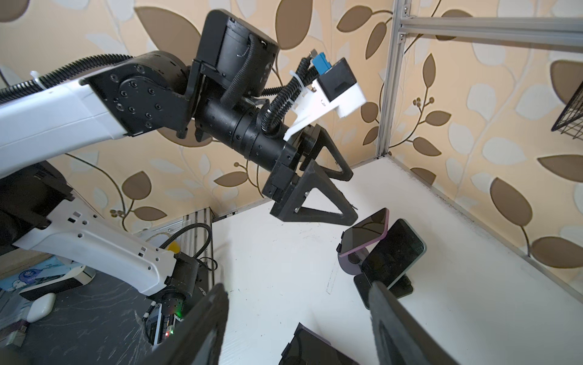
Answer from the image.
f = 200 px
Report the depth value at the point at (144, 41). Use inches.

18.0 inches

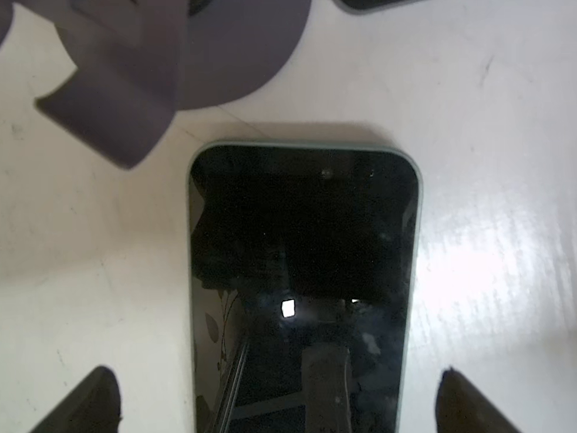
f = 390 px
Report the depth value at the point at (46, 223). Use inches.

5.3 inches

